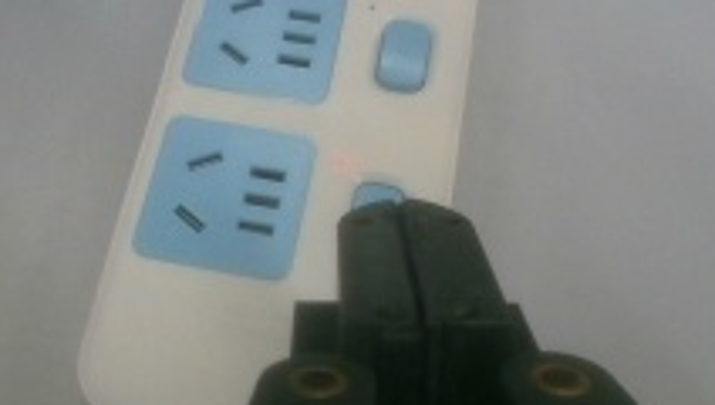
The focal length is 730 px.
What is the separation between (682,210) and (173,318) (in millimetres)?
133

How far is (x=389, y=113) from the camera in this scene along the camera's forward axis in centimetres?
16.8

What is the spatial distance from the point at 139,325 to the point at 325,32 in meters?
0.080

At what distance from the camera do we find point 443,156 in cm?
16.5

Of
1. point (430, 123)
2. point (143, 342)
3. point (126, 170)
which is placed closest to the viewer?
point (143, 342)

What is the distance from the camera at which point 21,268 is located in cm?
17.9

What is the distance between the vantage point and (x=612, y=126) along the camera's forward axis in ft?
0.666

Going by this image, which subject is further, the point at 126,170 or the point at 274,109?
the point at 126,170

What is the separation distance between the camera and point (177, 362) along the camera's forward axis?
0.476 feet

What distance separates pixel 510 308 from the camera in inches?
3.39

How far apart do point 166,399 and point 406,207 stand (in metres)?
0.064

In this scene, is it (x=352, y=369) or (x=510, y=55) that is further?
(x=510, y=55)

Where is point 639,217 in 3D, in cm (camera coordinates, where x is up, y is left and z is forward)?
(-0.4, -7.3, 19.4)

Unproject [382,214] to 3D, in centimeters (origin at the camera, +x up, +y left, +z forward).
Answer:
(-0.2, -0.4, 12.0)

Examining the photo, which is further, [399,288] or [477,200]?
[477,200]

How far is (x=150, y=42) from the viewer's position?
0.670 feet

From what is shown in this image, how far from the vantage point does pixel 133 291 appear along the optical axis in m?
0.150

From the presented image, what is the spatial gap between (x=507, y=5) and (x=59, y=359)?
0.155m

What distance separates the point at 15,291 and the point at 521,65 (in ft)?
0.482

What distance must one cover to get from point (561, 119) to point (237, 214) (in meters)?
0.097

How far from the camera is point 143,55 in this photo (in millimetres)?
202

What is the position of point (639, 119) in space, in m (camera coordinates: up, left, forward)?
(0.023, -0.077, 0.204)

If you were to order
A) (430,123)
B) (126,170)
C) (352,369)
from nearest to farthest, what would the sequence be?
1. (352,369)
2. (430,123)
3. (126,170)
